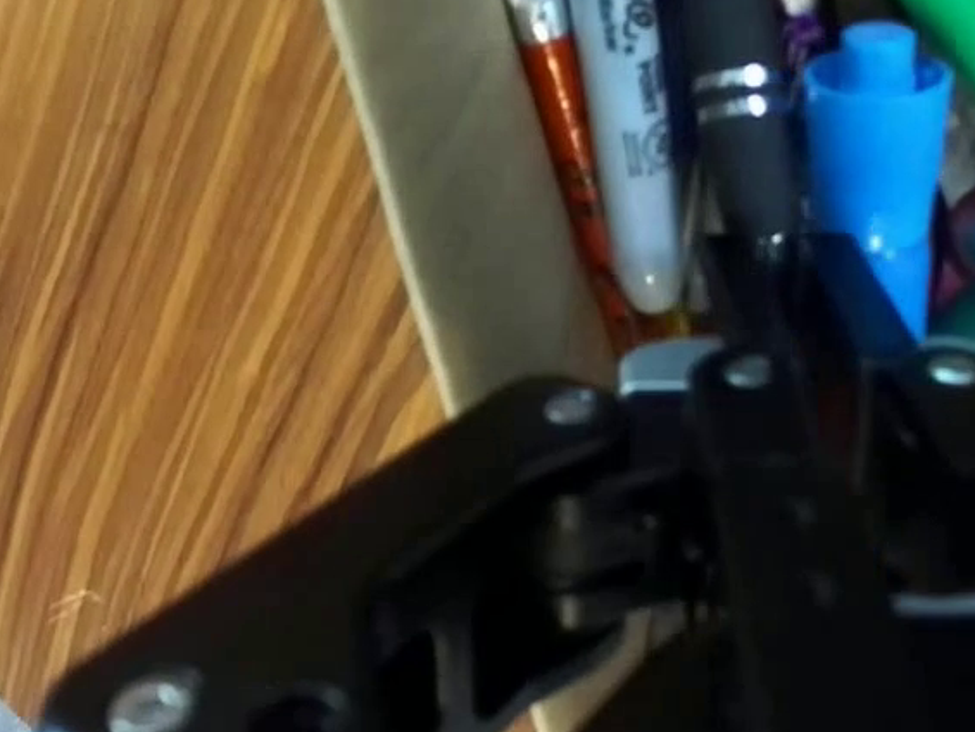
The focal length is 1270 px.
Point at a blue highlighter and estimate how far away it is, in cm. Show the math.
Position in the image: (875, 85)
Edges: (810, 171), (936, 184)
Apparent span = sqrt((936 - 810)^2 + (184 - 171)^2) = 127 px
Actual span ≈ 1.6 cm
Distance from the camera = focal length * actual span / apparent span = 1270 * 1.6 / 127 = 16.0 cm
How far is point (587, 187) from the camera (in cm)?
17.7
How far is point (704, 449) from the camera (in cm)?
11.1
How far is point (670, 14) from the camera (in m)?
0.169
